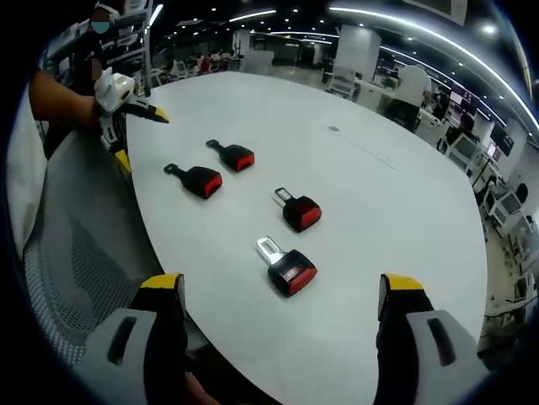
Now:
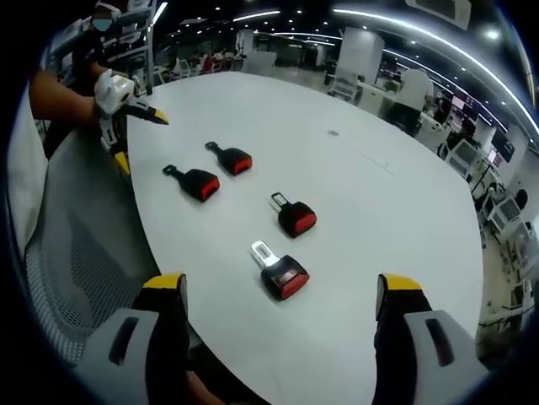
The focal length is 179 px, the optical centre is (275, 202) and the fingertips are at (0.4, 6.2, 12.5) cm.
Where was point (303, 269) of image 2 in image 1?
[311, 263]
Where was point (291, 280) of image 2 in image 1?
[299, 275]
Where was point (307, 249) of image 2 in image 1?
[313, 243]
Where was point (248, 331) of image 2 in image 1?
[256, 329]
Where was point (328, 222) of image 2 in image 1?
[331, 217]
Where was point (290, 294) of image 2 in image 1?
[297, 290]
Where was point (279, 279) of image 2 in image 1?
[286, 274]
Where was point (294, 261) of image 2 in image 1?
[301, 256]
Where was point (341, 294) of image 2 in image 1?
[348, 289]
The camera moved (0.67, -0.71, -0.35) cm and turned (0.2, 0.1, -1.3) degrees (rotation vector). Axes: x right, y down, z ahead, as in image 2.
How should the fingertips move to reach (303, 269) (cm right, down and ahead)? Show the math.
Same point in image 1: (311, 263)
Lens distortion: small
With the camera's turn undone = (311, 263) rotated by (-0.2, -0.1, 1.3) degrees = (309, 264)
Disparity in x = 309 - 303 = 6 px, too small to triangulate
Depth ~ 23.2 cm
Right of the camera ~ 3.9 cm
Down from the camera ~ 9.2 cm
From the fingertips = (right, down, depth) - fingertips = (3.9, 9.2, 23.2) - (0.4, 6.2, 12.5) = (3.5, 3.0, 10.7) cm
Would closing now pinch that exact spot? no
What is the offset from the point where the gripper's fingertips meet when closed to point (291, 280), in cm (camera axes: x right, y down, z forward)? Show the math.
Same point in image 1: (299, 275)
Lens distortion: small
With the camera's turn undone = (299, 275) rotated by (-0.2, -0.1, 1.3) degrees = (297, 276)
Disparity in x = 297 - 291 = 6 px, too small to triangulate
Depth ~ 21.6 cm
Right of the camera ~ 2.2 cm
Down from the camera ~ 10.1 cm
From the fingertips = (right, down, depth) - fingertips = (2.2, 10.1, 21.6) - (0.4, 6.2, 12.5) = (1.8, 3.9, 9.1) cm
Would closing now pinch that exact spot? no
